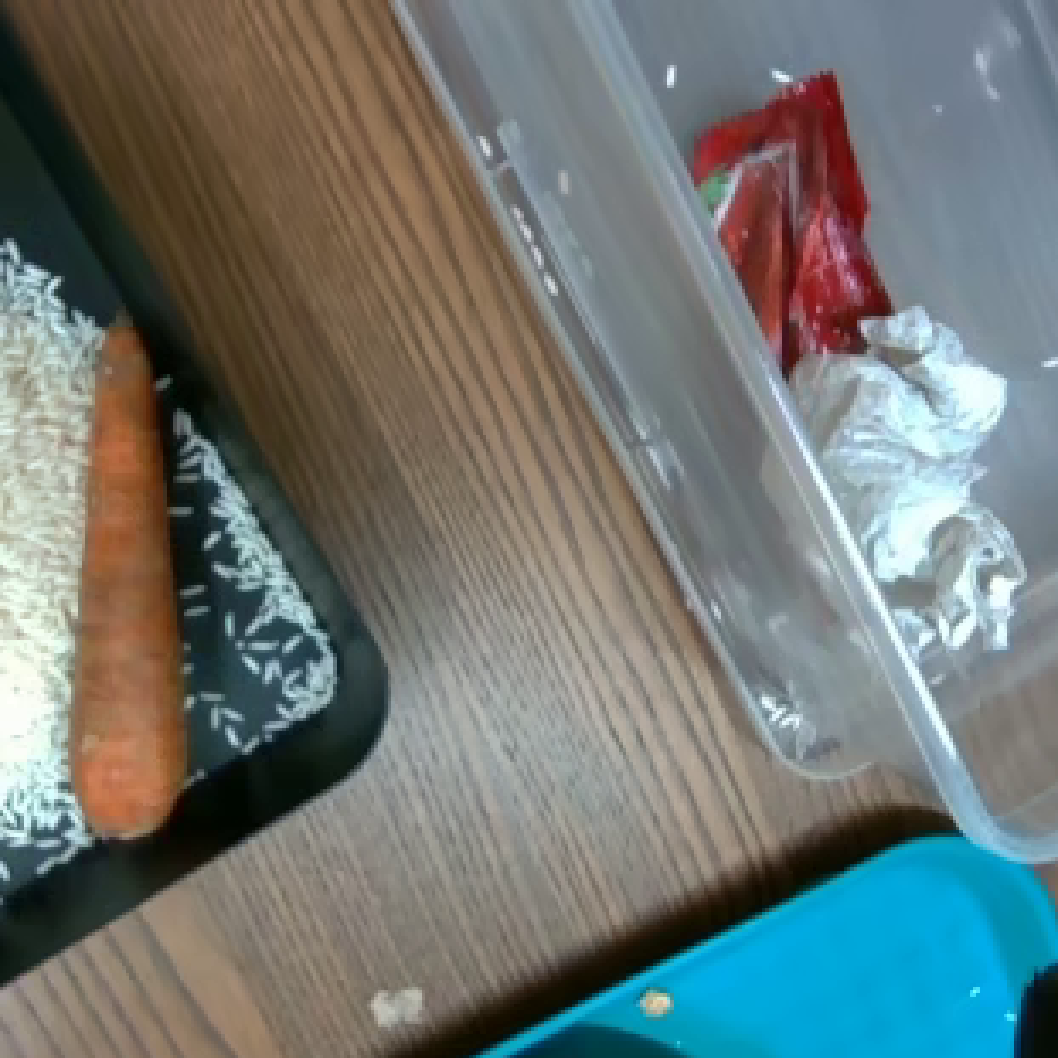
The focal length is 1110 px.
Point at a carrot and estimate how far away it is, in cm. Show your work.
Position in the image: (130, 692)
Opposite edges: (129, 328), (129, 835)
Span in the image = 835 − 328 = 507 px
Real span ≈ 12.4 cm
Depth = focal length × real span ÷ span in the image = 1110 × 12.4 ÷ 507 = 27.1 cm
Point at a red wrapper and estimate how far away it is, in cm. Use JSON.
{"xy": [773, 154], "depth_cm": 29.0}
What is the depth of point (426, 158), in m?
0.29
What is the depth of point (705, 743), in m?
0.33
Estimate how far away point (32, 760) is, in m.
0.28
